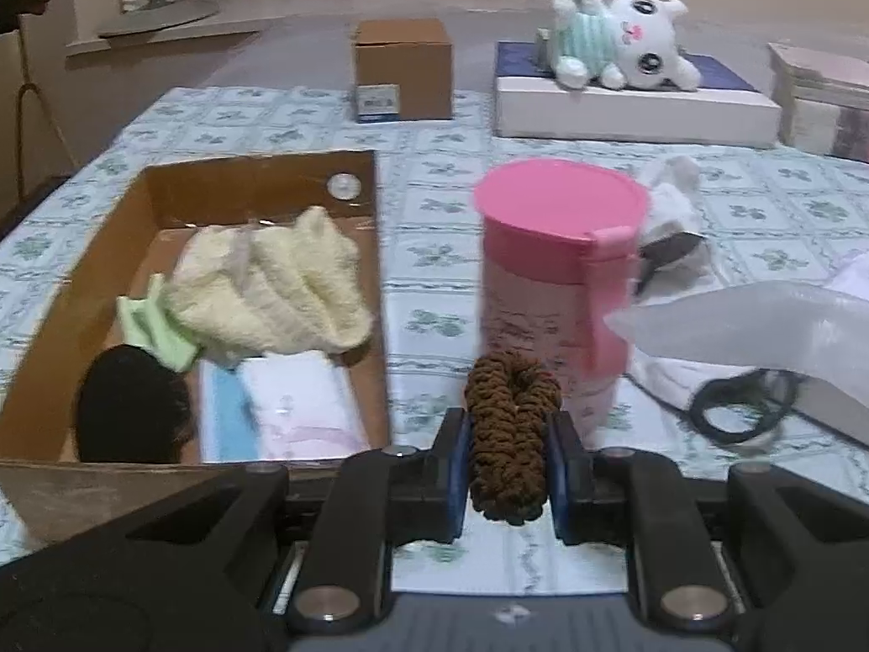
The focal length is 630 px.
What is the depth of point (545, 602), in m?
0.060
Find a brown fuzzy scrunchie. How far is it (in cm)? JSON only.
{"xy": [509, 433], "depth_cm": 13.5}
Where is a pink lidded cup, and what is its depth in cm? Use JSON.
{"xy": [558, 278], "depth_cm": 29.2}
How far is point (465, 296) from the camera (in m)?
0.459
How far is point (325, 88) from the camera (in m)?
0.859
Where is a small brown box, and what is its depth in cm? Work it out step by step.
Location: (402, 71)
Opposite edges: (353, 70), (453, 69)
Span in the image = sqrt((453 - 353)^2 + (70 - 69)^2) = 100 px
Actual span: about 12.3 cm
Depth = focal length * actual span / span in the image = 630 * 12.3 / 100 = 77.5 cm
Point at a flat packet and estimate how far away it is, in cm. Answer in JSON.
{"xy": [289, 416], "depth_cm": 30.4}
